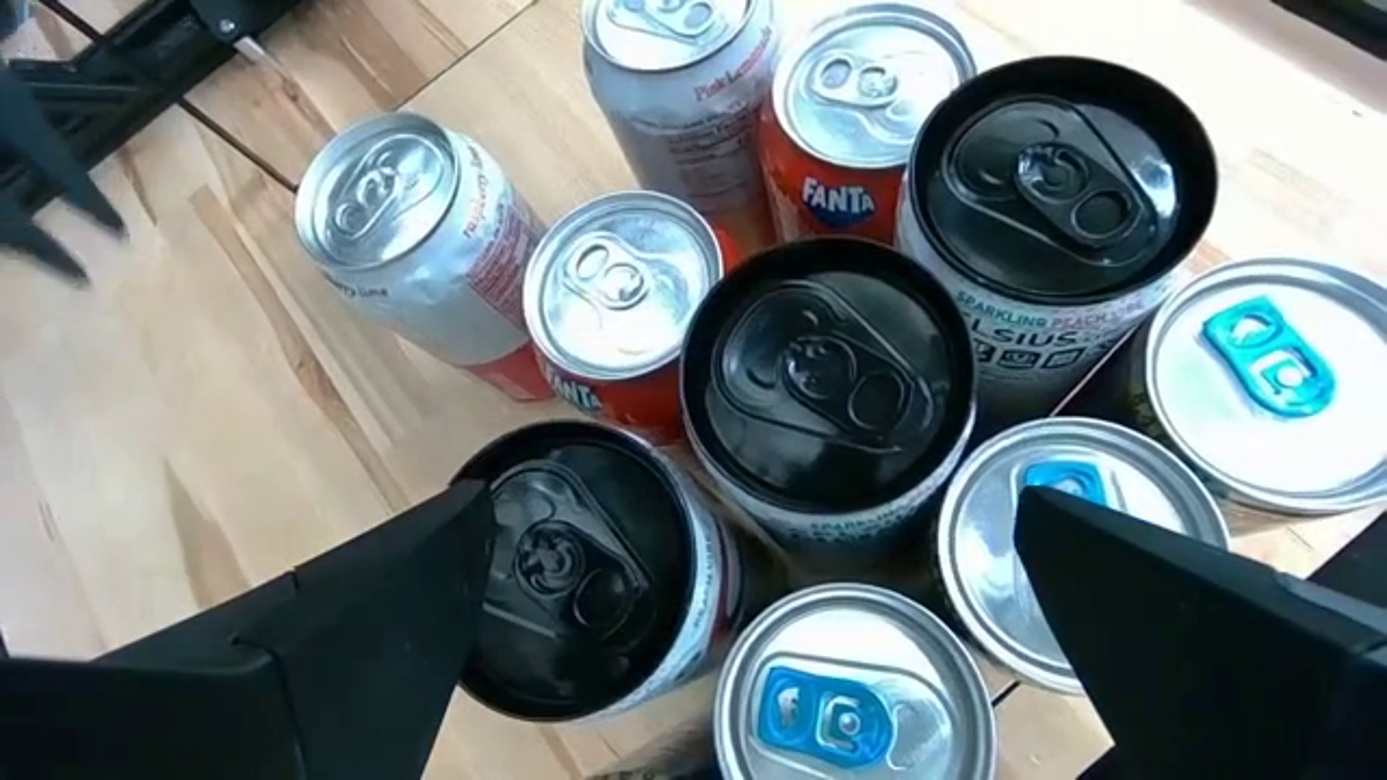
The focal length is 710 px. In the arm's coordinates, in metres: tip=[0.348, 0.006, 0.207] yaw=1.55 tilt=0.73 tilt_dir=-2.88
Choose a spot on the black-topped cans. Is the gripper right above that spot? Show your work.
Black-topped cans: at (824, 391)
Where the gripper would land: (791, 525)
Error right in the picture ≈ 0.007 m
Error up in the picture ≈ 0.024 m
Picture right, in the arm's axes = (cos(yaw), sin(yaw)) = (cos(1.55), sin(1.55)) = (0.021, 1.000)
Picture up, in the arm's axes = (-sin(yaw), cos(yaw)) = (-1.000, 0.021)
Move = error right × picture right + error up × picture up = 0.007 × (0.021, 1.000) + 0.024 × (-1.000, 0.021) = (-0.024, 0.008) m
Target = tip + move = (0.348, 0.006) + (-0.024, 0.008) = (0.324, 0.014) m
Length of the move = √((-0.024)² + 0.008²) = 0.025 m
Lined up (within 0.02 m)? 0.025 ≥ 0.02, so no
